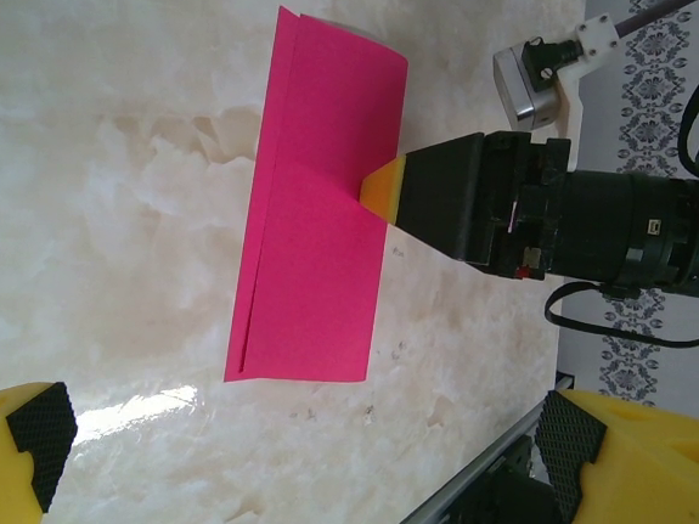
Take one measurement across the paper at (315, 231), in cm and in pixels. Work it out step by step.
Real size ~ 20.2 cm
Edges: (295, 378), (344, 30)
Apparent size = sqrt((344 - 295)**2 + (378 - 30)**2) = 351 px
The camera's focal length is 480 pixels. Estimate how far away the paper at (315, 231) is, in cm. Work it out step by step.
Depth = focal length * real size / apparent size = 480 * 20.2 / 351 = 27.6 cm
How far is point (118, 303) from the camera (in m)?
0.190
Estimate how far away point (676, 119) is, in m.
0.635
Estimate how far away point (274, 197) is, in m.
0.248
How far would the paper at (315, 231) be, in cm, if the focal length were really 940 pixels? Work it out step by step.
Depth = focal length * real size / apparent size = 940 * 20.2 / 351 = 54.1 cm
